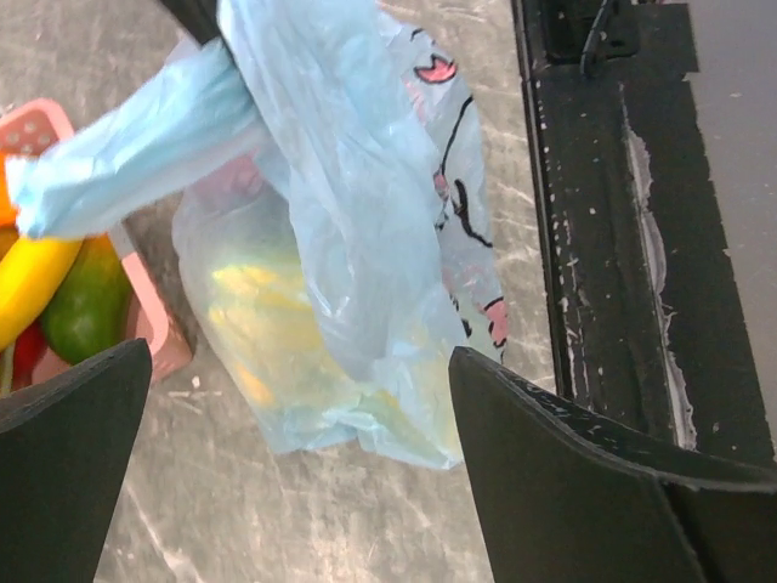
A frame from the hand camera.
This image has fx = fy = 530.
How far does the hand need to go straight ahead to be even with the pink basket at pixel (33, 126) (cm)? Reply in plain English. Estimated 24.9cm.
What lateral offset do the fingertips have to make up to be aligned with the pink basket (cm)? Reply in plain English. Something like 20.4cm to the left.
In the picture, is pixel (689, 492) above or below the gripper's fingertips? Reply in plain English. Pixel (689, 492) appears below the gripper's fingertips in the picture.
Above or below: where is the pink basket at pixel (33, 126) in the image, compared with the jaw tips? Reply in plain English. The pink basket at pixel (33, 126) appears above the jaw tips in the image.
